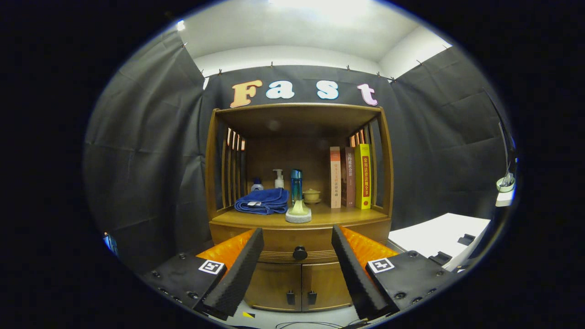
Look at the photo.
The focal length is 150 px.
Q: If you measured from the camera, would the shut drawer near (299, 240) or the blue towel near (263, 201) be closer?
A: The shut drawer
Q: If you measured from the camera, would the wooden cabinet near (299, 278) or the surface at (353, 82) be closer?
A: The wooden cabinet near (299, 278)
Q: If you measured from the camera, would the surface at (231, 139) or the surface at (300, 219) be closer?
A: The surface at (300, 219)
Q: If you measured from the camera, would the surface at (223, 157) or the surface at (244, 91) be closer?
A: The surface at (223, 157)
Q: If you measured from the camera, would the surface at (311, 96) or the surface at (345, 121) be closer?
A: The surface at (345, 121)
Q: Work out how far the surface at (244, 91) is from the blue towel near (263, 201). Roughly is fine.
A: 1283 millimeters
Q: So how far is the surface at (231, 139) from the wooden cabinet near (299, 278)? Roughly is fine.
A: 676 millimeters
